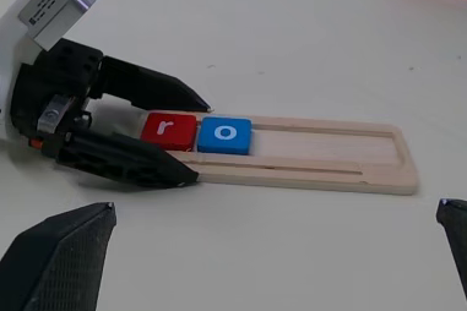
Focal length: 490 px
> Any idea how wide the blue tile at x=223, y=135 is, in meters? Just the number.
0.03
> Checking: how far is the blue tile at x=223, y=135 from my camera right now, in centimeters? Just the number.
32
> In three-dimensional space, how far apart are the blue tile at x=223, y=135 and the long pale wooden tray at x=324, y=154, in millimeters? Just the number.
69
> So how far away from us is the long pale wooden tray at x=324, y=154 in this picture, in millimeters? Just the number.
329
